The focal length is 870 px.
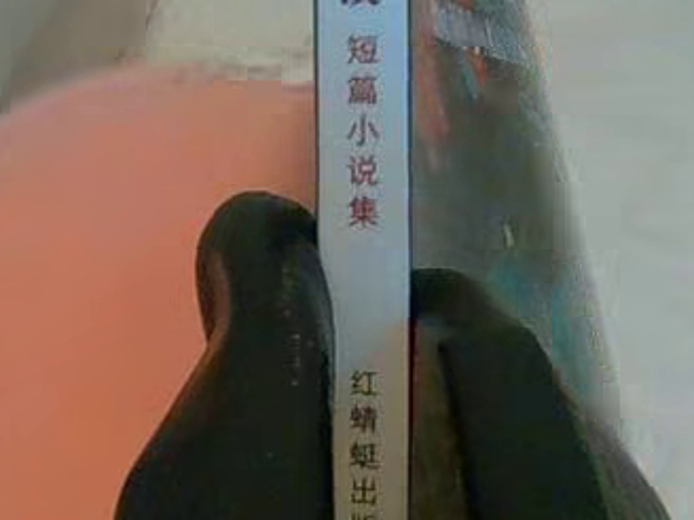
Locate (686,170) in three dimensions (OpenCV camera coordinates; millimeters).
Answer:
(177, -47, 463)

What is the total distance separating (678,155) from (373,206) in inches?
16.93

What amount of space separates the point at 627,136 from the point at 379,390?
1.431ft

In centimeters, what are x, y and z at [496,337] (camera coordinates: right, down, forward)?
(1.4, 0.7, 8.1)

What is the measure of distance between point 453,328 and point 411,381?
0.033ft

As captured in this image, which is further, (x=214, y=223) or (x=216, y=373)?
(x=214, y=223)

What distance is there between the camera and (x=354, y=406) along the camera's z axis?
9.2 centimetres

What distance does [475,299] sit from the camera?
89mm

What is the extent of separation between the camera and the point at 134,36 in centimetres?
63.6

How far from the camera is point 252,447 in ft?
0.212

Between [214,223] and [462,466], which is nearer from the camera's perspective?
[462,466]

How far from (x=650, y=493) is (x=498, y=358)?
0.016 metres

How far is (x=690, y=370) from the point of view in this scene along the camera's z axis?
0.351 m

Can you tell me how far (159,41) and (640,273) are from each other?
0.393 m

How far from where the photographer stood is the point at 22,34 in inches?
20.81

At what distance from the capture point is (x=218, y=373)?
0.240 ft

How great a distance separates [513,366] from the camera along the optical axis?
0.251 ft

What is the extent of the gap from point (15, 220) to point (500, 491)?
19.1cm

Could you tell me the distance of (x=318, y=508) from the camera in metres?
0.062

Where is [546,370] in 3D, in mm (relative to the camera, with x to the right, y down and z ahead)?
(17, 10, 78)
